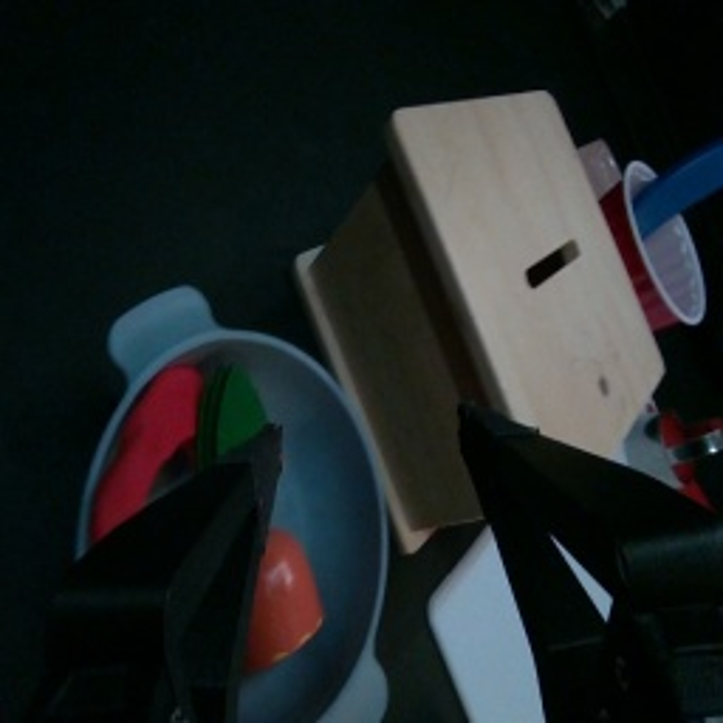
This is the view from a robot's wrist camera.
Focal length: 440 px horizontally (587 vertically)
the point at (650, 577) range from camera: 7.1 cm
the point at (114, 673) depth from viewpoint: 6.9 cm
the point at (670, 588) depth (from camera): 7.1 cm
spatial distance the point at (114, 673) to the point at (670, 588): 9.0 cm
